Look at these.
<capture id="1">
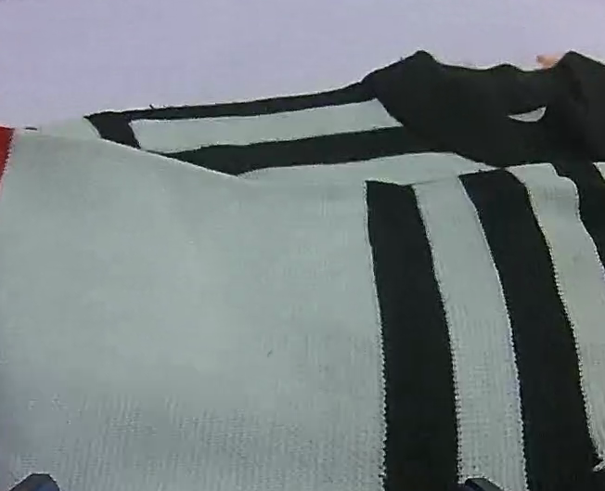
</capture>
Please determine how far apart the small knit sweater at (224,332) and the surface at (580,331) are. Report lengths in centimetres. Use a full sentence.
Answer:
A straight line from the small knit sweater at (224,332) to the surface at (580,331) would be 9.5 cm long.
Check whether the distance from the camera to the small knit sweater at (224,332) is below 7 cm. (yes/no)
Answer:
no
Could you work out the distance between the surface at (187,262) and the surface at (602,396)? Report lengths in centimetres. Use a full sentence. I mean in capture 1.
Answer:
distance from the surface at (187,262) to the surface at (602,396) is roughly 12.0 cm
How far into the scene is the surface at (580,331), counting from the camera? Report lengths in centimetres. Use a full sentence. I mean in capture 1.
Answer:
Measured from the camera, the surface at (580,331) is 17.6 cm away.
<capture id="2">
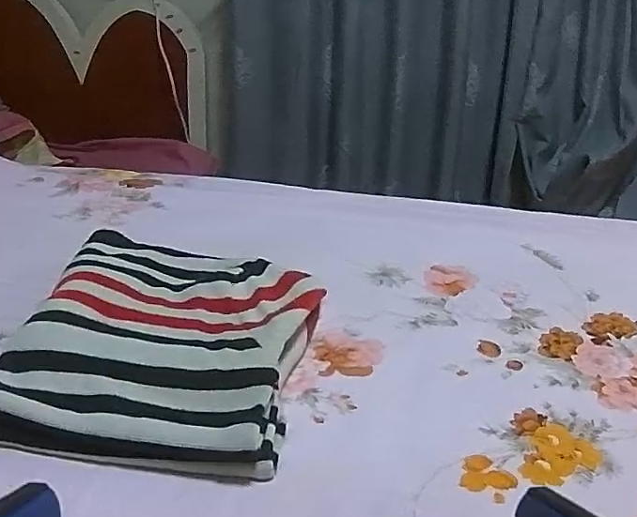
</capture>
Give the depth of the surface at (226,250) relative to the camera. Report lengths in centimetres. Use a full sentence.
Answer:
Seen from the camera, the surface at (226,250) lies at a depth of 72.7 cm.
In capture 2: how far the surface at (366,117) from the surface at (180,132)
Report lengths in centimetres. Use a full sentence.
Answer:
As the crow flies, the surface at (366,117) to the surface at (180,132) is 53.8 cm.
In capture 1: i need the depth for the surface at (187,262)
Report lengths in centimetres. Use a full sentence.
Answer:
From where the picture was taken, the surface at (187,262) is about 19.9 cm away.
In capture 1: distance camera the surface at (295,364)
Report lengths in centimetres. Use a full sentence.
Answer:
The surface at (295,364) sits 16.9 cm from the camera.
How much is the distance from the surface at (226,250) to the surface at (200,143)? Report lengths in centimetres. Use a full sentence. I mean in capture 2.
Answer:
The distance from the surface at (226,250) to the surface at (200,143) is 131.6 cm.
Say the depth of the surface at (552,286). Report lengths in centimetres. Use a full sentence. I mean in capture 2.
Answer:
The distance from the camera to the surface at (552,286) comes out to 68.5 cm.
